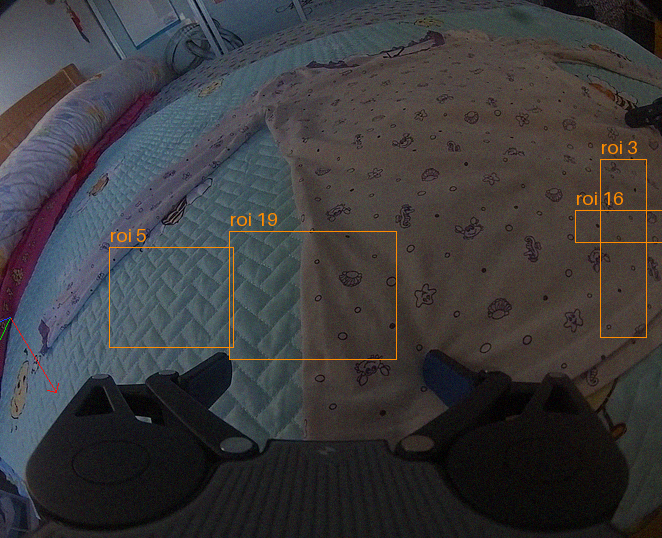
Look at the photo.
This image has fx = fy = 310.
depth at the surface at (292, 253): 21 cm
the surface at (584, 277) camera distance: 12 cm
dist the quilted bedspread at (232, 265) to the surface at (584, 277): 23 cm
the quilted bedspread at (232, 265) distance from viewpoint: 22 cm
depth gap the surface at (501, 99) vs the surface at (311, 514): 19 cm
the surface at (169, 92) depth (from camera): 93 cm
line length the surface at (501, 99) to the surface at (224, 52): 225 cm
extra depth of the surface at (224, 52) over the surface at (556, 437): 164 cm
